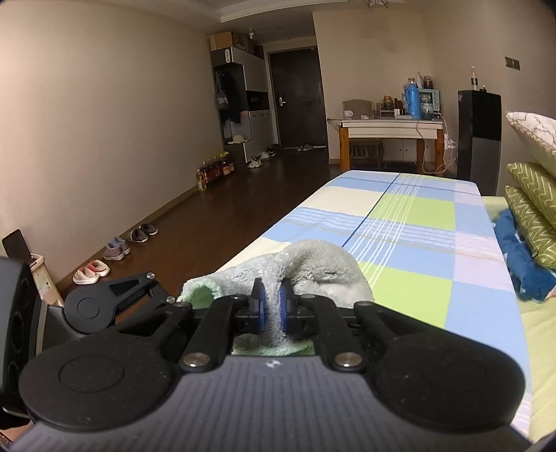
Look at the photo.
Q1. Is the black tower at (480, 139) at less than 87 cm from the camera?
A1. Nope.

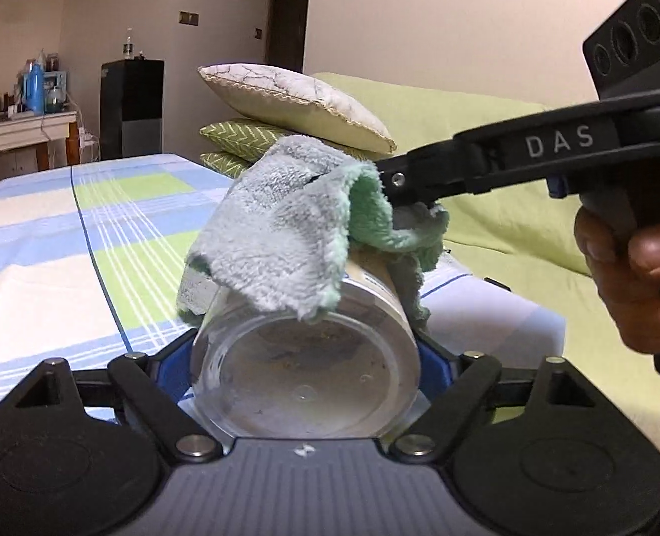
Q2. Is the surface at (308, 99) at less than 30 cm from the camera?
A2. Nope.

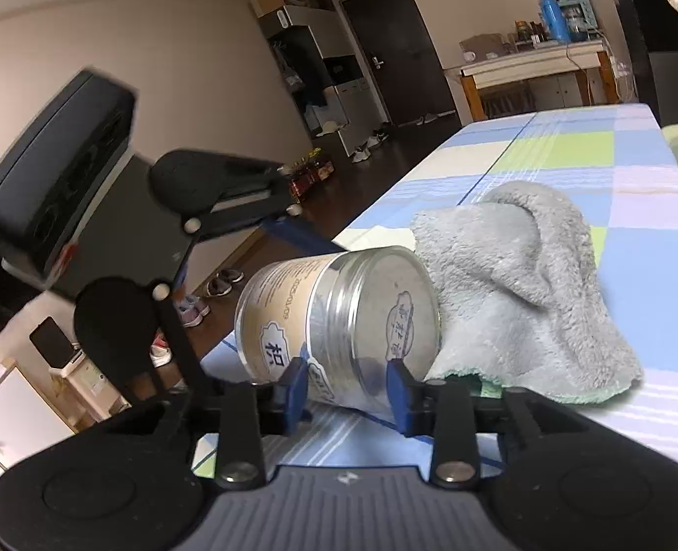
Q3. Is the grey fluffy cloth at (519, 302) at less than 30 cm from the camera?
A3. Yep.

